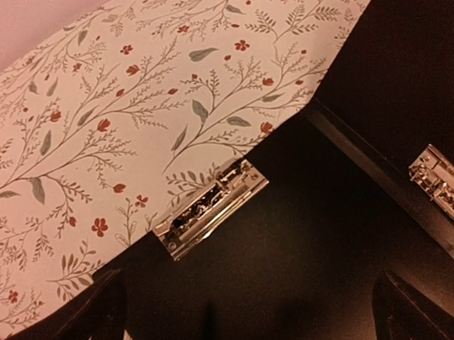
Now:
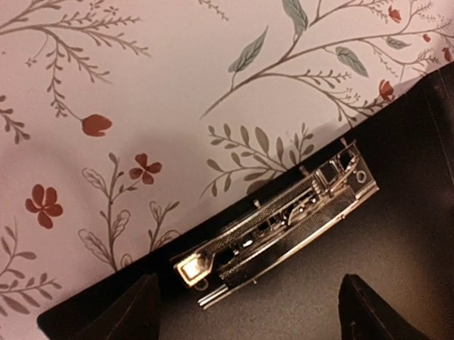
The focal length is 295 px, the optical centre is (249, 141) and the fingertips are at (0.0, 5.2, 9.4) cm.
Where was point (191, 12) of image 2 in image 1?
[151, 131]
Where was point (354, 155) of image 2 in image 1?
[247, 166]
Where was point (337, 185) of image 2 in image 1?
[237, 183]
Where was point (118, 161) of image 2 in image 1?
[129, 200]
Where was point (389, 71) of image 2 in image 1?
[267, 116]
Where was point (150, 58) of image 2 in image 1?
[137, 155]
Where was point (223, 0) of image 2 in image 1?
[164, 120]
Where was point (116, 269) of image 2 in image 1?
[128, 247]
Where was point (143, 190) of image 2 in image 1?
[141, 210]
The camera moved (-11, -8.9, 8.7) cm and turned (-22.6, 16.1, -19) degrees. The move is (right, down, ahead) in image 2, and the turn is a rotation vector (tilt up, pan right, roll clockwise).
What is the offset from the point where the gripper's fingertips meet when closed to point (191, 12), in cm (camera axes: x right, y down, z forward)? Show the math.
Same point in image 1: (151, 131)
Lens distortion: noticeable, but triangulation still works here
Corrected for the turn = (151, 131) rotated by (22.6, -16.1, 19) degrees = (60, -64)
Disparity in x = 60 - 191 = -131 px
Pixels from centre = 60 - 249 = -189 px
Depth = (focal length * move right - pixels from centre * move ahead) / disparity = (295 * (-11) - (-189) * 8.7) / (-131) = (-3245 - (-1644.3)) / (-131) = -1600.7 / (-131) = 12.2 cm
Right of the camera ≈ -2.6 cm
Down from the camera ≈ -5.8 cm
From the fingertips = (right, down, depth) - fingertips = (-2.6, -5.8, 12.2) - (0.0, 5.2, 9.4) = (-2.6, -11.0, 2.8) cm
Between the fingers? no
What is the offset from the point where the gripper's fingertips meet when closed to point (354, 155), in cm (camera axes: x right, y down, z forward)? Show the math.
Same point in image 1: (247, 166)
Lens distortion: small
Corrected for the turn = (247, 166) rotated by (22.6, -16.1, 19) degrees = (172, 29)
Disparity in x = 172 - 354 = -182 px
Pixels from centre = 172 - 249 = -77 px
Depth = (focal length * move right - pixels from centre * move ahead) / disparity = (295 * (-11) - (-77) * 8.7) / (-182) = (-3245 - (-669.9)) / (-182) = -2575.1 / (-182) = 14.1 cm
Right of the camera ≈ 5.3 cm
Down from the camera ≈ 0.7 cm
From the fingertips = (right, down, depth) - fingertips = (5.3, 0.7, 14.1) - (0.0, 5.2, 9.4) = (5.3, -4.5, 4.7) cm
Between the fingers? no
